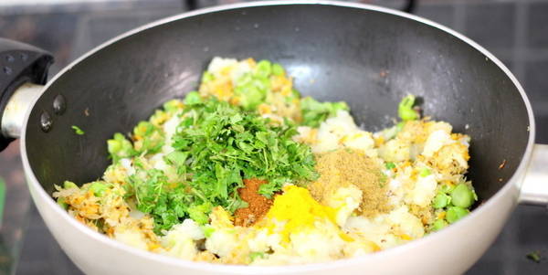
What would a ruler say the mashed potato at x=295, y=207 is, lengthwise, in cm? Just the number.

20

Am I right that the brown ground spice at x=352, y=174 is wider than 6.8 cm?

No

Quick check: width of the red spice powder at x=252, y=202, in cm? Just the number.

2

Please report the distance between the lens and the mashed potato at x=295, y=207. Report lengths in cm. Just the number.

44

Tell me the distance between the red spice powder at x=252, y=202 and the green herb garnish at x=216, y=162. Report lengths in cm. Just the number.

3

